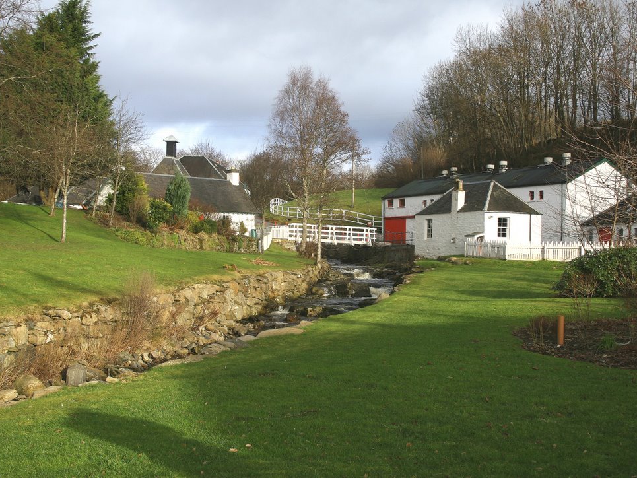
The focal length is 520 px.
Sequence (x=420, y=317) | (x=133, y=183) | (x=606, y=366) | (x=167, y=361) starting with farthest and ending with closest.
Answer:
(x=133, y=183), (x=420, y=317), (x=167, y=361), (x=606, y=366)

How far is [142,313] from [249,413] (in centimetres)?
706

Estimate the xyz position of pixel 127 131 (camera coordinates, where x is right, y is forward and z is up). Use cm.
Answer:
(-1164, 3147, 652)

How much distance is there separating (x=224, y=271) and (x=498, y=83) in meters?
47.8

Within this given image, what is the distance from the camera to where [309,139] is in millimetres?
36661

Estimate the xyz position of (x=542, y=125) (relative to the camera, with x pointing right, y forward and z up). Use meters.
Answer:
(25.20, 57.98, 12.75)

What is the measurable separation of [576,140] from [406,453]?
592 centimetres

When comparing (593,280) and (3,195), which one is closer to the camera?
(593,280)

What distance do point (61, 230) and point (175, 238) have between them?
19.9 ft

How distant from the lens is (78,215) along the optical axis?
1224 inches

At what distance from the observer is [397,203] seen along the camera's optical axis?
54.9 m

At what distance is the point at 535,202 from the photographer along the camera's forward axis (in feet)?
140

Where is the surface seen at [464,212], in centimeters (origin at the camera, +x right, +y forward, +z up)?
(1053, 3721, 188)

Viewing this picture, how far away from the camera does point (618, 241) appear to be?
1108 cm

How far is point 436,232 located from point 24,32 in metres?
29.0

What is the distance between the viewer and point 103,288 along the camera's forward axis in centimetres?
1467

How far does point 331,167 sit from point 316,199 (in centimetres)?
282

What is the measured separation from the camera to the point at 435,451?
5.59m

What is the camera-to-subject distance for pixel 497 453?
549cm

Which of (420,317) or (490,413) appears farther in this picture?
(420,317)

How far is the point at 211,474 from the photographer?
17.1 ft

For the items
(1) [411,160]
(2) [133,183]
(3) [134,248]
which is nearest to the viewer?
(3) [134,248]
